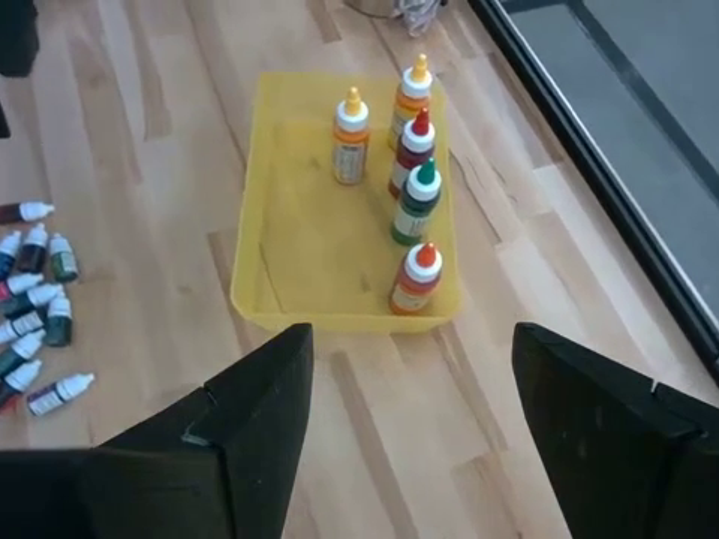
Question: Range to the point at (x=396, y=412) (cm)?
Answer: roughly 42.2 centimeters

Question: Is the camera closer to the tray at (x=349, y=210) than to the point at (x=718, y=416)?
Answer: no

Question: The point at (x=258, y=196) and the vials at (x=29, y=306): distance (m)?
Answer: roughly 0.220 meters

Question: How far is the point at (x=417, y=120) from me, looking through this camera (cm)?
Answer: roughly 41.3 centimeters

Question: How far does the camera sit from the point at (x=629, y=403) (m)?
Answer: roughly 0.069 meters

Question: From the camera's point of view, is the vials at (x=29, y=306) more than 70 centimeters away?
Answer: no

